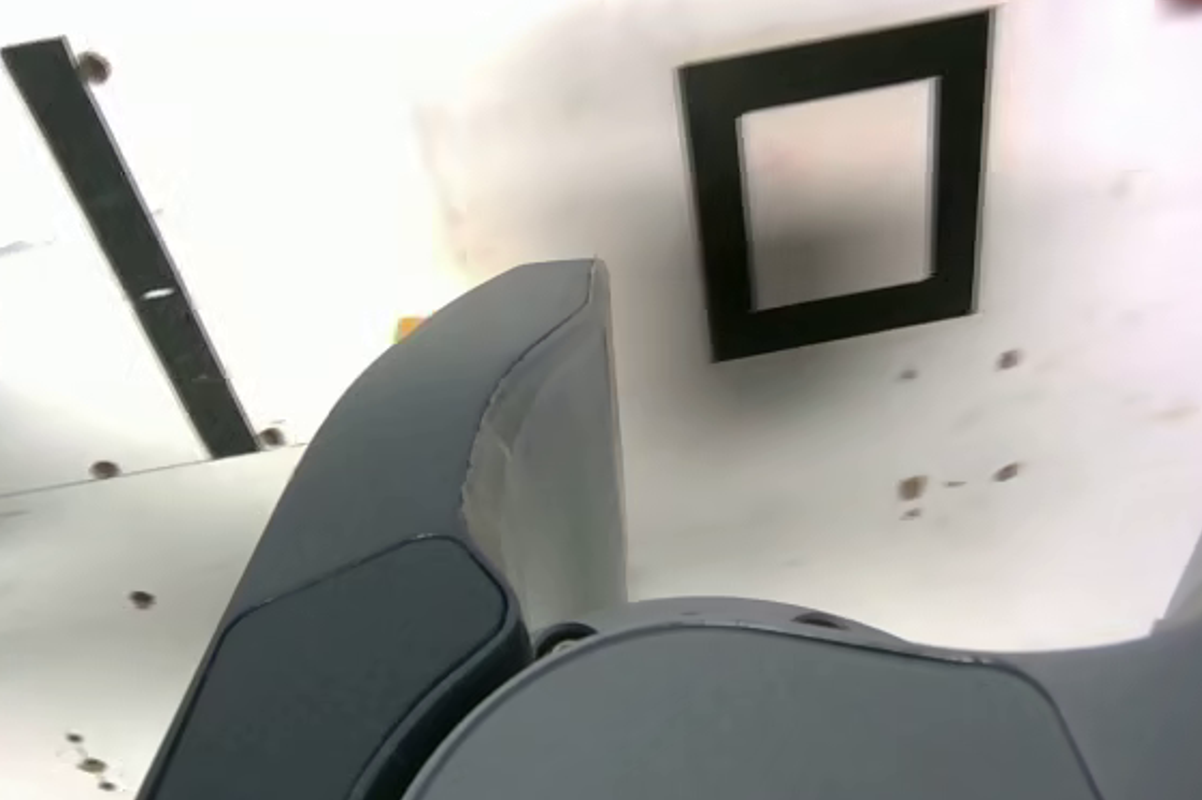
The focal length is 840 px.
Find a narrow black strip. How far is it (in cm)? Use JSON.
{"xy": [41, 69], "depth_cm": 24.0}
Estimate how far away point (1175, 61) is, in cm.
26.2
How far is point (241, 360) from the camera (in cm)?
29.1
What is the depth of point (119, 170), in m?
0.256
